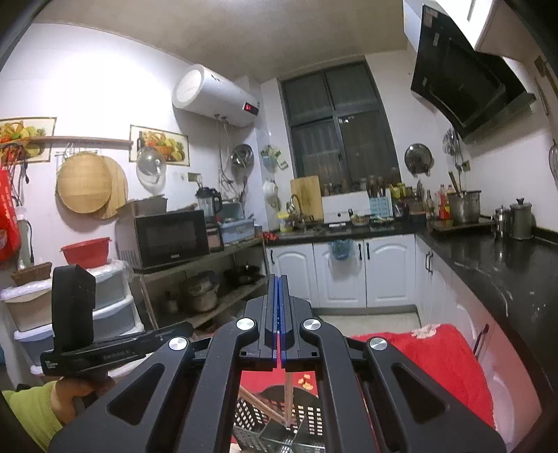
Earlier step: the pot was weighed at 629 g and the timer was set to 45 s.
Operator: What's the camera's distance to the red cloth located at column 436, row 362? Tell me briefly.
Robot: Around 0.32 meters.
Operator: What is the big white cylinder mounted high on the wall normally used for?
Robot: It looks like a water heater, which is used to heat water for the home.
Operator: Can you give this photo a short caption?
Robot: A gripper held out in a busy home kitchen.
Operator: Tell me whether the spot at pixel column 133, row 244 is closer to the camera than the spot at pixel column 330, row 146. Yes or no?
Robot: yes
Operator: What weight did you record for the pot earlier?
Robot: 629 g
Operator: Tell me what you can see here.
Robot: I see a kitchen with white cabinets, a dark countertop, a microwave on a shelf unit, pots and utensils around the room, and a gripper with long dark fingers in the foreground.
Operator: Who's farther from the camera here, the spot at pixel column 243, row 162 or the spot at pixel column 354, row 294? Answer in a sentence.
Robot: The spot at pixel column 243, row 162 is farther.
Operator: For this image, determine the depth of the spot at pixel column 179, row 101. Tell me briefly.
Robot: Estimated at 1.40 meters.
